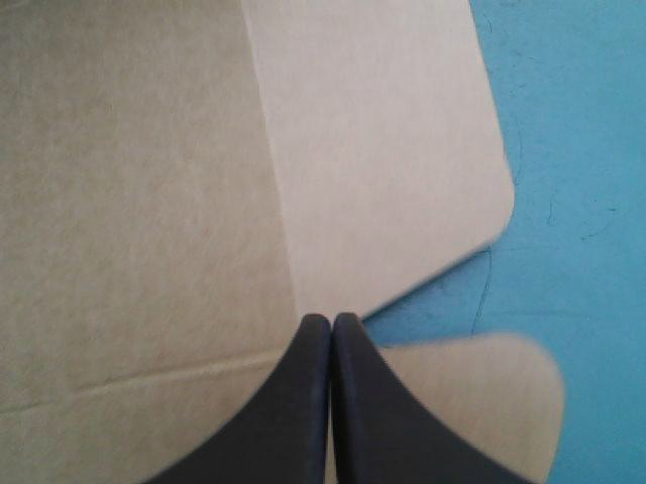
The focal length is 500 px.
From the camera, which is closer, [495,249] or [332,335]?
[332,335]

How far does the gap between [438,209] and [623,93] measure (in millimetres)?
106

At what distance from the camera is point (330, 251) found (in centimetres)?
21.7

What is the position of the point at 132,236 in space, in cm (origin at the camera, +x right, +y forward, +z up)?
(-8.5, 22.6, -0.8)

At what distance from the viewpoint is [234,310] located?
212mm

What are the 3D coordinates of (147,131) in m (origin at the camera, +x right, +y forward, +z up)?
(-0.083, 0.240, 0.042)

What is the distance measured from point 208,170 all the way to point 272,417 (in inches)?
6.70

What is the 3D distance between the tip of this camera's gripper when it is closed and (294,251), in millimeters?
98

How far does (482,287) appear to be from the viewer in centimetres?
21.5

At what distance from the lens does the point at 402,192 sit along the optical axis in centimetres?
22.3

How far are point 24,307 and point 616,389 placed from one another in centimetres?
25.0

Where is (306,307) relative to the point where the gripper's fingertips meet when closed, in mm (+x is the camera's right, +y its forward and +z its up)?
(-8, 88, -5)

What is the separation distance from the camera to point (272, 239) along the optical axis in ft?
0.721

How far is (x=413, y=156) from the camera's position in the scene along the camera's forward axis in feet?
0.744

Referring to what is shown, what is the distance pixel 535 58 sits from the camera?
0.245 metres

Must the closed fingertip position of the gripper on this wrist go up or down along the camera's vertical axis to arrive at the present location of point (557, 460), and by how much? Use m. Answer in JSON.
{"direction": "down", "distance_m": 0.061}

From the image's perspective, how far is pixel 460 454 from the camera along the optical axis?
66mm

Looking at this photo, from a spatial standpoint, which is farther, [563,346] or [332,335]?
[563,346]

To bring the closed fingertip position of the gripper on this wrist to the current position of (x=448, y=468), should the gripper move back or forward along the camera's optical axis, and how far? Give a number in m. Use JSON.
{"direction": "back", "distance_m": 0.060}

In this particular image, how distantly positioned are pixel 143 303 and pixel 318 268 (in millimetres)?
77

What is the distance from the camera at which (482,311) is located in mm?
213

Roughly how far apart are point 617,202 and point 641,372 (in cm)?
7.2

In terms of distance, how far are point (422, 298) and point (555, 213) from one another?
7.1cm

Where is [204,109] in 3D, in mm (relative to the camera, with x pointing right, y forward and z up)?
(-57, 240, 52)

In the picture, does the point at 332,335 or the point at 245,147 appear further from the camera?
the point at 245,147
